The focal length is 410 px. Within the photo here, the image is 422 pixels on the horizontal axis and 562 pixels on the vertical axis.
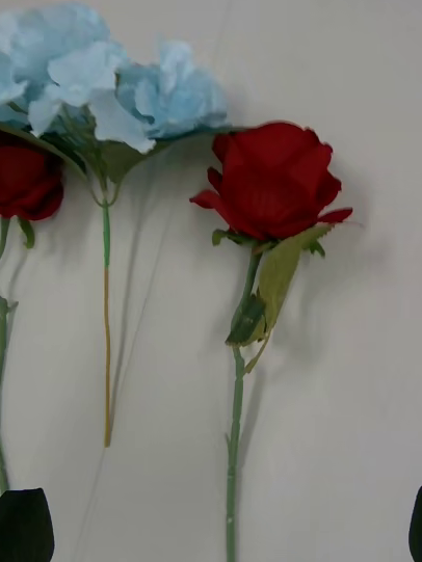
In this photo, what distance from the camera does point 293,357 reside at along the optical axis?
0.262 meters

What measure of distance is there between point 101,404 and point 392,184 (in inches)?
9.92

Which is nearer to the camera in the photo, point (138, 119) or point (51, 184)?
point (138, 119)

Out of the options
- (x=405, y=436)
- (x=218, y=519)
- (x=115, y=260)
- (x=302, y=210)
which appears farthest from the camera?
(x=115, y=260)

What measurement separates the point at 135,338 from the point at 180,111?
0.516 ft

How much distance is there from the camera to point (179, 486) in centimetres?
28.0

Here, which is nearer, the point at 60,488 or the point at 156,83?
the point at 156,83

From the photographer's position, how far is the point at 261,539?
10.23 inches

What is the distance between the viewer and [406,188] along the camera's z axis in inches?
9.75

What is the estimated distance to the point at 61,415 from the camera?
31.4 centimetres

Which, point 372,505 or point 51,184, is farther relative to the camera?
point 51,184

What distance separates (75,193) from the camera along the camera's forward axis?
323mm

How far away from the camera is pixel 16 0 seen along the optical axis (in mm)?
355

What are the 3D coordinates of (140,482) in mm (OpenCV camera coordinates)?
(-51, 146, 290)

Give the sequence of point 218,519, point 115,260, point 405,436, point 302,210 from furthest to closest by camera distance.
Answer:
point 115,260 → point 218,519 → point 405,436 → point 302,210

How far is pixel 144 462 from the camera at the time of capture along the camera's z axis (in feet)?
0.950

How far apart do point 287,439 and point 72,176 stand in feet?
0.825

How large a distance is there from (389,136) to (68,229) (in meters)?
0.238

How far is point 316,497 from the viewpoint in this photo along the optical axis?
25.1cm

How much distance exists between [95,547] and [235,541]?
11.2 cm

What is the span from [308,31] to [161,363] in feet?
0.804

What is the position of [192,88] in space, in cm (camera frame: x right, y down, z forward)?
(-1.0, -10.5, 22.9)

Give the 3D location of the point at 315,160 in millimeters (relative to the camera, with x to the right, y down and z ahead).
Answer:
(54, -62, 213)
